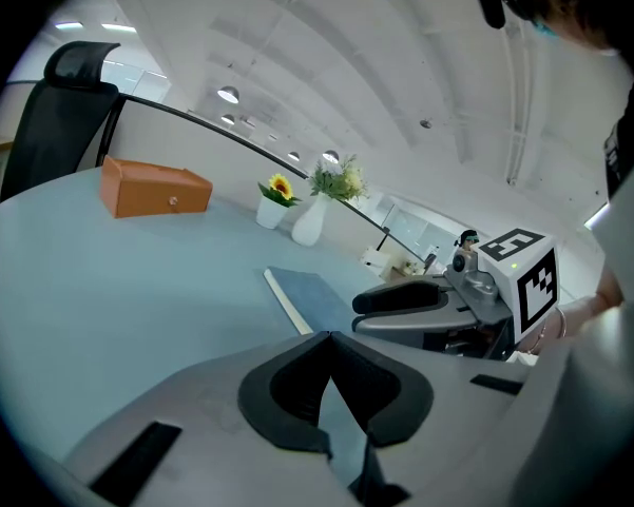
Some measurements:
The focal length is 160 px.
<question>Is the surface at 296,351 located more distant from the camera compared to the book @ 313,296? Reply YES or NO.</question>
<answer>NO.</answer>
